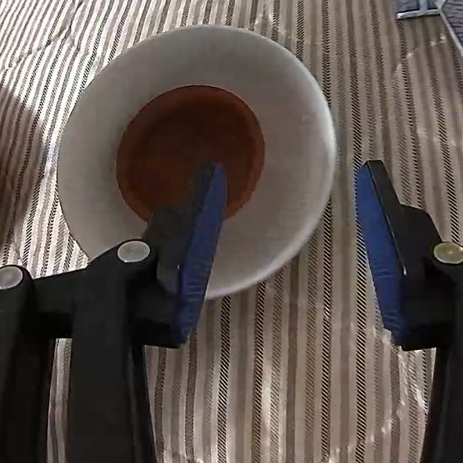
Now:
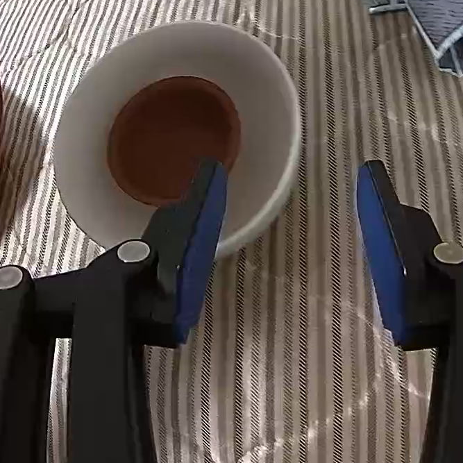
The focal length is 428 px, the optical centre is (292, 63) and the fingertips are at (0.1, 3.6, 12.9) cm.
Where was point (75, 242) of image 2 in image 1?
[79, 259]
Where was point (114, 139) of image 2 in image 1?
[124, 152]
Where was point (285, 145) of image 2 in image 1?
[311, 163]
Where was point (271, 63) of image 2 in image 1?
[295, 72]
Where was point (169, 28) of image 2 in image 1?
[185, 32]
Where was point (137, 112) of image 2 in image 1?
[150, 124]
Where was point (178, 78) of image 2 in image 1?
[193, 87]
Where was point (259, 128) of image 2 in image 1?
[283, 144]
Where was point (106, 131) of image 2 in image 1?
[115, 144]
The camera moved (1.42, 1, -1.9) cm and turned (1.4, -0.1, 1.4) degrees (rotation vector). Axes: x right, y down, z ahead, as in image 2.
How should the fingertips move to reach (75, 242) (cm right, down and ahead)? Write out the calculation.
Match in image 1: (79, 259)
Lens distortion: too large to triangulate
Depth ~ 21.2 cm
Right of the camera ~ -12.7 cm
Down from the camera ~ 10.5 cm
Offset = (right, down, depth) - fingertips = (-12.7, 10.5, 21.2) - (0.1, 3.6, 12.9) = (-12.8, 6.9, 8.3) cm
If I closed now, would that point be between the fingertips? no
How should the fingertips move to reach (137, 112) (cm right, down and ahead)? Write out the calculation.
Match in image 1: (150, 124)
Lens distortion: small
Corrected for the turn = (150, 124) rotated by (-1.4, 0.1, -1.4) degrees = (152, 138)
Disparity in y = 138 - 112 = 26 px
Pixels from centre = 138 - 63 = 75 px
Depth = (focal length * move down - pixels from centre * move ahead) / disparity = (428 * 1 - 75 * (-1.9)) / 26 = (428 - (-142.5)) / 26 = 570.5 / 26 = 21.9 cm
Right of the camera ~ -8.3 cm
Down from the camera ~ 2.7 cm
Offset = (right, down, depth) - fingertips = (-8.3, 2.7, 21.9) - (0.1, 3.6, 12.9) = (-8.4, -0.9, 9.0) cm
If I closed now, would that point be between the fingertips? no
